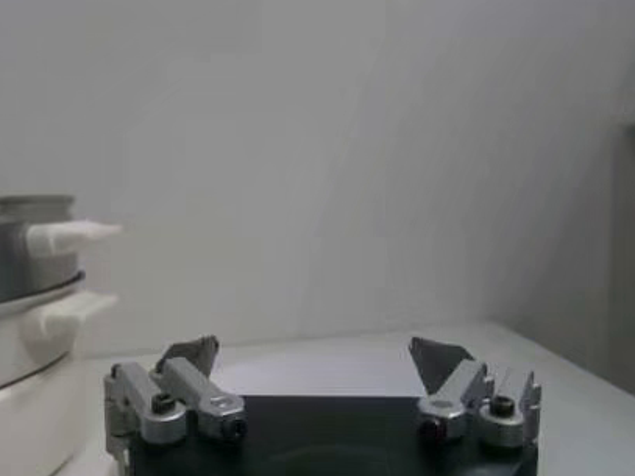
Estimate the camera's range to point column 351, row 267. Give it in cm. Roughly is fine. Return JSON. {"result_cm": 74}
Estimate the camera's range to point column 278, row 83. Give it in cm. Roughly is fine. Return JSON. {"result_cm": 70}
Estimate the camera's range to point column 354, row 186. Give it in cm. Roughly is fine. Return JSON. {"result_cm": 73}
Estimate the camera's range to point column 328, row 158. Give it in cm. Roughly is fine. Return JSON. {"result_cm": 72}
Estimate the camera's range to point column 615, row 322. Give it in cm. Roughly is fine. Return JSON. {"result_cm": 80}
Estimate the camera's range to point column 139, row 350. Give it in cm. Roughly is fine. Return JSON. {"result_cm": 71}
